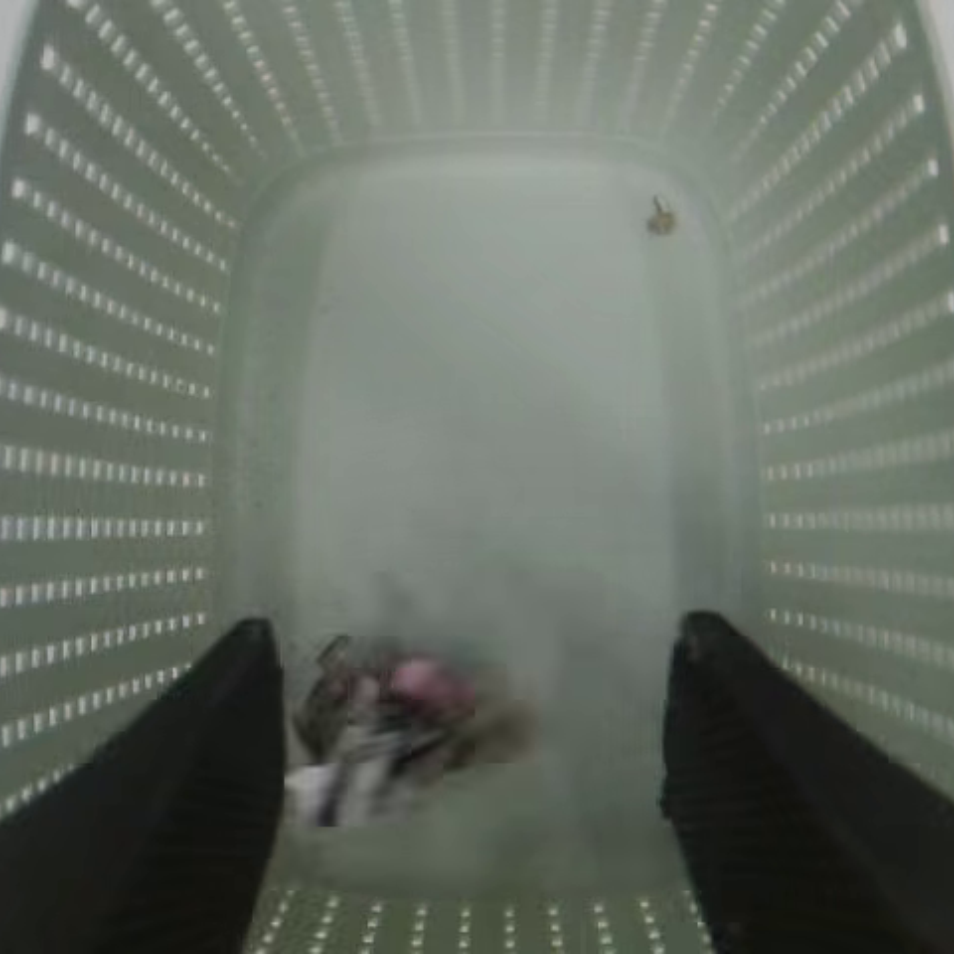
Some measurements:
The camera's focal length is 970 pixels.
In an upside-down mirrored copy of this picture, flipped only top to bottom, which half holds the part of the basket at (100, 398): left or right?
left
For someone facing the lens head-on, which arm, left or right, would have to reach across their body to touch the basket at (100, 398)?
left
